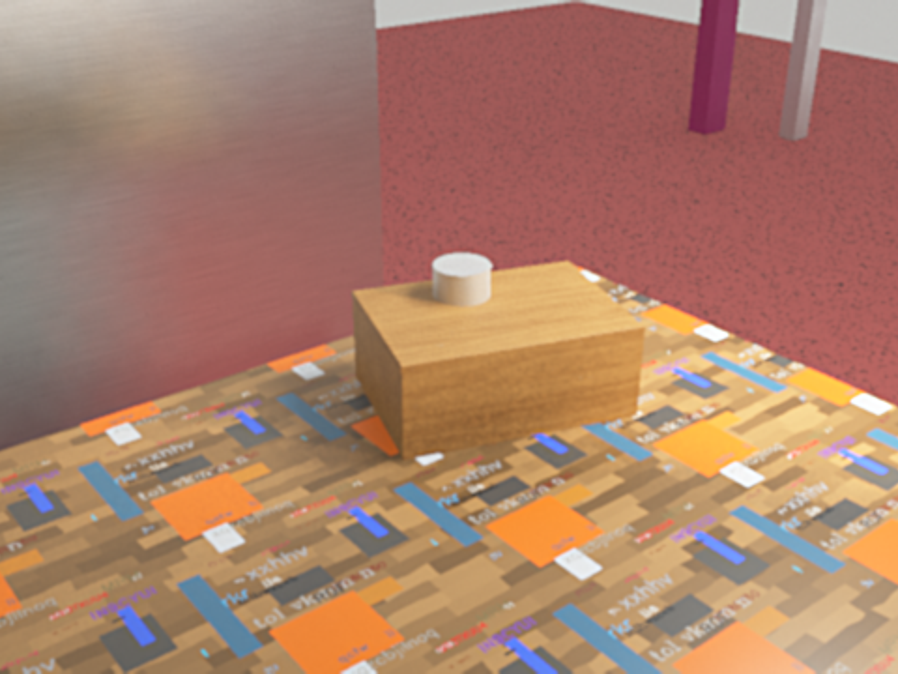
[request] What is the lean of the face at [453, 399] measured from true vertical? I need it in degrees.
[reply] Roughly 0 deg
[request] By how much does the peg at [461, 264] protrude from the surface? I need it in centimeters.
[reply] Roughly 2.5 centimeters
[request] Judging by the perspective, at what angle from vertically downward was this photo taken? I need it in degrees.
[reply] Roughly 63 deg
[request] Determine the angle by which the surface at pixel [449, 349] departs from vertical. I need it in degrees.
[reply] Roughly 88 deg
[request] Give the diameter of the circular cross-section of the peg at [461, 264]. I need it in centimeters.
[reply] Roughly 4.4 centimeters
